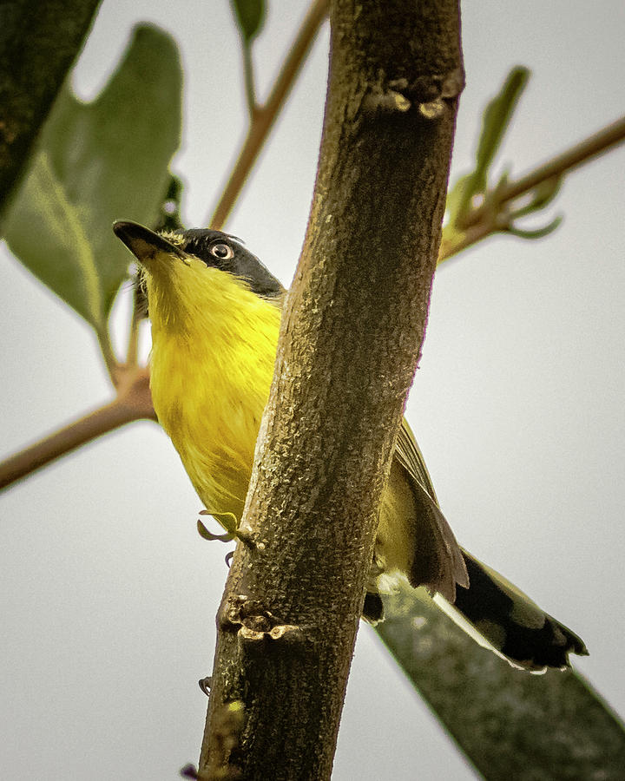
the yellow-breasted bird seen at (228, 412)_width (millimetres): 30
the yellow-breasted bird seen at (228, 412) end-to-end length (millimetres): 90
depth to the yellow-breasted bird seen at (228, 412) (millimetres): 172
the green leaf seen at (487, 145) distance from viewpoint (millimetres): 194
